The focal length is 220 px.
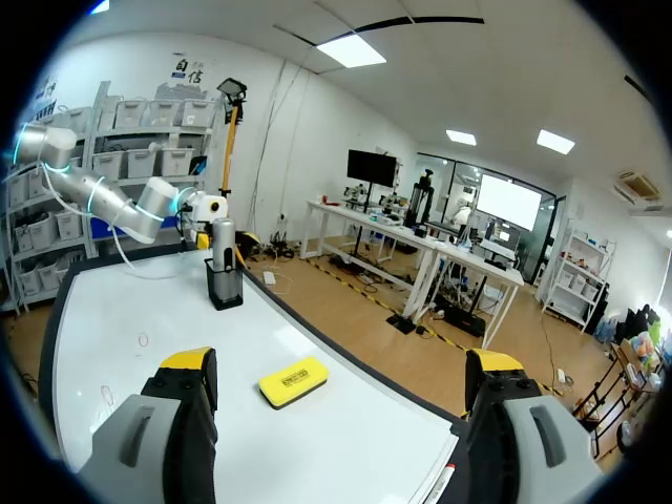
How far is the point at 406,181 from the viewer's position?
5372mm

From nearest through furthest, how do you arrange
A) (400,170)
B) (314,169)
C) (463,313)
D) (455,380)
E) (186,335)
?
(186,335), (455,380), (463,313), (314,169), (400,170)

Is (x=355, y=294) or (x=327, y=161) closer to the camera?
(x=355, y=294)

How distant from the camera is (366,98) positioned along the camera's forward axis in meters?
3.191

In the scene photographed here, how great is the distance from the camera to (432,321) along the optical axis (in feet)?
6.488

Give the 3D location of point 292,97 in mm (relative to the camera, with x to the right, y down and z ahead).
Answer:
(-657, -2143, 2356)

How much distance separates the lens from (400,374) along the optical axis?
130.5 cm

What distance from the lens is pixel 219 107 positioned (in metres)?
1.434

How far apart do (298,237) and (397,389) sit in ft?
10.433

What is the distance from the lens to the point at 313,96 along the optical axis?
8.457 feet

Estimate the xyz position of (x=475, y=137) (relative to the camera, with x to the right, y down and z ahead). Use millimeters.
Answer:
(2714, -2433, 3409)

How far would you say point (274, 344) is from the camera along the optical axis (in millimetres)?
383

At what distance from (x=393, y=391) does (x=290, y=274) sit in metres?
2.130

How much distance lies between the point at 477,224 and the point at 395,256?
1.606 m

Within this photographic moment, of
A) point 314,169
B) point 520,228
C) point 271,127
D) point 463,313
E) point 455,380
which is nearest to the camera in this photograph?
point 455,380

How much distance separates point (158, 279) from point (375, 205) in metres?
3.121

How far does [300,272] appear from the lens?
247.0cm

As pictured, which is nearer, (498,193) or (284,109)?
(498,193)

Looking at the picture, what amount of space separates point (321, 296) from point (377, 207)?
1.595 m

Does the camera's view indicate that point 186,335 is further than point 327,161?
No

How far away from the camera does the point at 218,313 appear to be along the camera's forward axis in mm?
421

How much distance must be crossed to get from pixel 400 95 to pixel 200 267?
367.6 centimetres

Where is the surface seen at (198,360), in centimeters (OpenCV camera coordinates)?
(-6.0, 4.4, 7.2)
